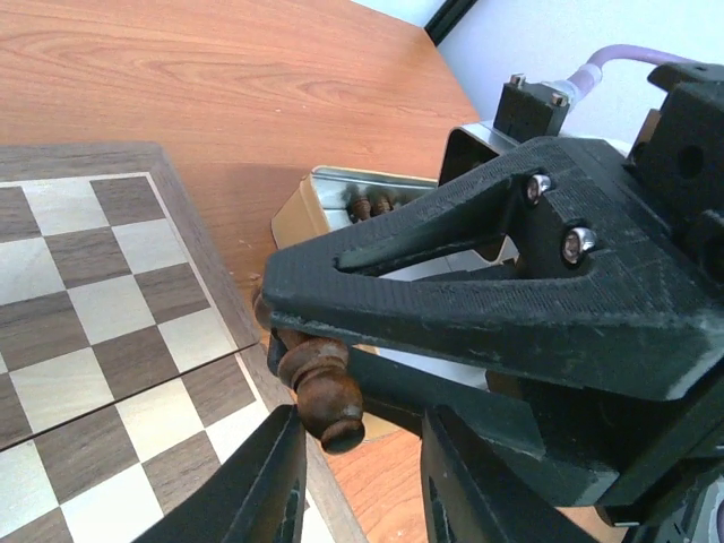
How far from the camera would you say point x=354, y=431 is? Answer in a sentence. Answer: The distance between the camera and point x=354, y=431 comes out to 8.2 centimetres.
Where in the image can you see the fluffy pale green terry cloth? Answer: I don't see any fluffy pale green terry cloth in this image.
